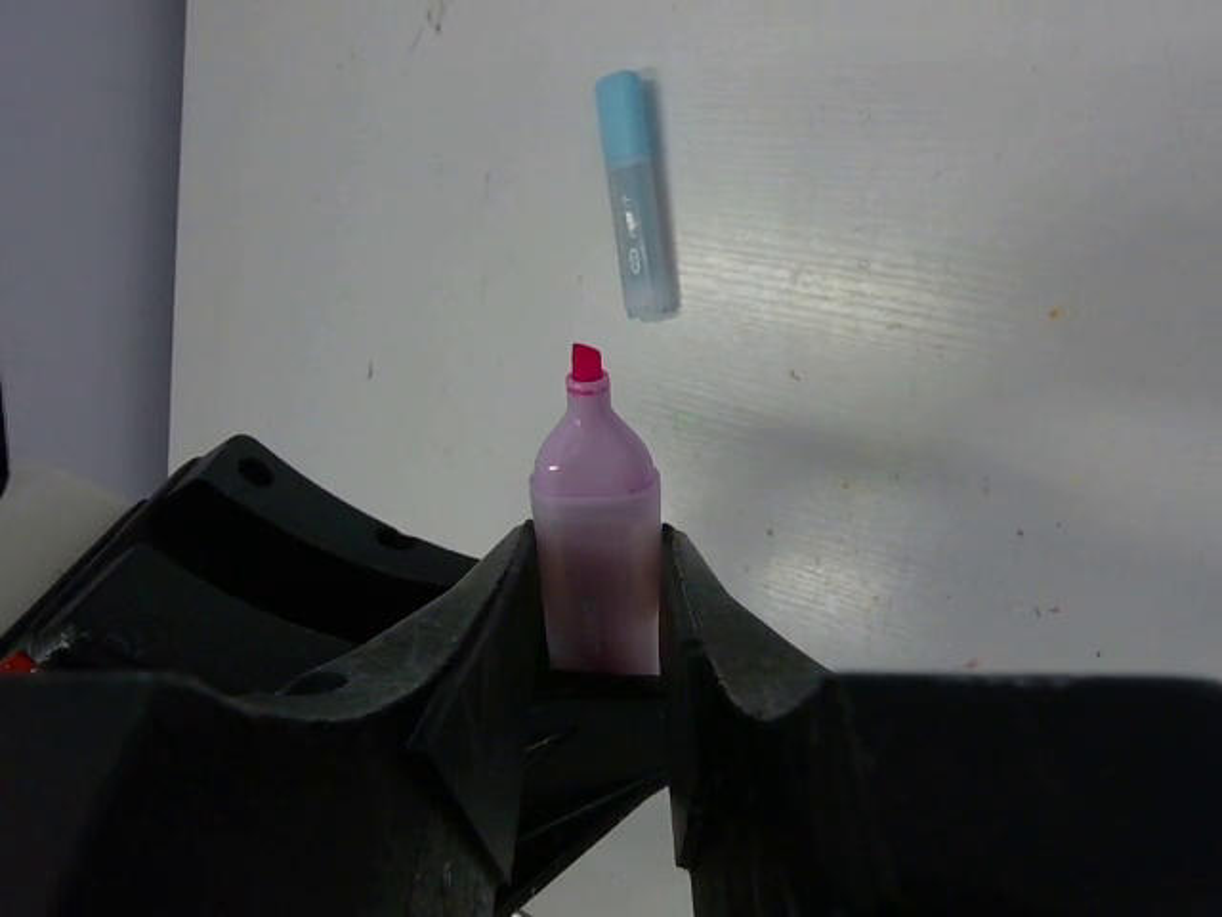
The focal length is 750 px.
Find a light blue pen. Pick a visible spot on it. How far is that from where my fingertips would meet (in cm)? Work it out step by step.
Where the fingertips would meet: pixel (599, 548), depth ≈ 14.9 cm
Light blue pen: pixel (636, 190), depth ≈ 36.4 cm
Forward = object depth - fingertip depth = 36.4 - 14.9 = 21.5 cm
Right of the fingertips ≈ 1.0 cm
Down from the fingertips ≈ -14.7 cm
Distance = sqrt(forward^2 + right^2 + down^2) = sqrt(21.5^2 + 1.0^2 + (-14.7)^2) = 26.1 cm
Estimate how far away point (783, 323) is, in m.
0.349
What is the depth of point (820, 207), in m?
0.336
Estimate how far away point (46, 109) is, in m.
0.506
